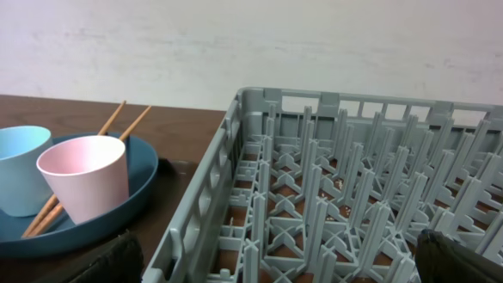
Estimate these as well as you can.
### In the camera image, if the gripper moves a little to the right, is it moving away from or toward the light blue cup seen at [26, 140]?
away from

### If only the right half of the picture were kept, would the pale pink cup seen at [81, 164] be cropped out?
yes

